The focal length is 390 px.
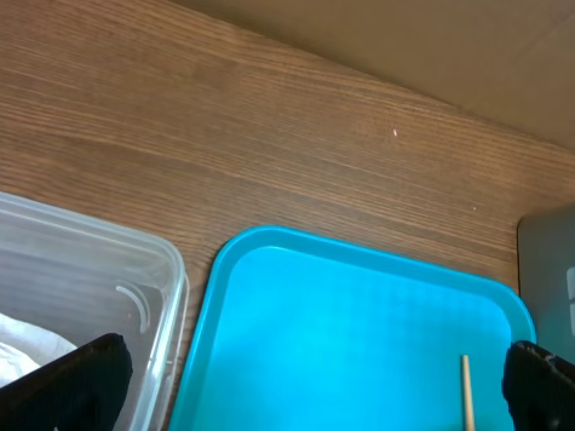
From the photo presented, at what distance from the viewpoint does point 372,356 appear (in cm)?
32.6

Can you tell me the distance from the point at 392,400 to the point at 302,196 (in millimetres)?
190

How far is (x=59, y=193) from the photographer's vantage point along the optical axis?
1.039ft

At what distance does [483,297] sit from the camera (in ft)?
1.199

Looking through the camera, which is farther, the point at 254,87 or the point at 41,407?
the point at 254,87

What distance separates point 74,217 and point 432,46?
34.5cm

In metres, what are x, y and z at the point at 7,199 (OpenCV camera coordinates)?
(-0.139, -0.008, 0.205)

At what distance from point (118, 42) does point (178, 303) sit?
27.4 centimetres

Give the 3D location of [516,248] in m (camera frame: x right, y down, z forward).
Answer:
(0.245, 0.036, 0.402)

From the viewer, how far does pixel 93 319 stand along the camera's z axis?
29.0 cm

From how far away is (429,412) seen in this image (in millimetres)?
321

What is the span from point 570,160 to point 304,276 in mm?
384

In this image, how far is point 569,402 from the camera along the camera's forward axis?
0.068 metres

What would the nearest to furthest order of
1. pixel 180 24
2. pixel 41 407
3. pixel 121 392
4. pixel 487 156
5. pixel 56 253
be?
pixel 41 407, pixel 121 392, pixel 56 253, pixel 180 24, pixel 487 156

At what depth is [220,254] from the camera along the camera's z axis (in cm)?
31.4

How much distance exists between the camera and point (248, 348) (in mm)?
308

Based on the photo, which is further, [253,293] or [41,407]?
[253,293]

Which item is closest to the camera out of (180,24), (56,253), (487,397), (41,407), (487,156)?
(41,407)

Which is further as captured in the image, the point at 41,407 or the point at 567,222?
the point at 567,222

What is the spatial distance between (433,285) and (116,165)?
0.298 metres

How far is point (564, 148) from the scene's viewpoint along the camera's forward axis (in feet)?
1.537

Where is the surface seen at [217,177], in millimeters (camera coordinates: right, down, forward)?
(-61, -33, 350)

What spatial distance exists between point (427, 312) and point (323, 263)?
10.7cm
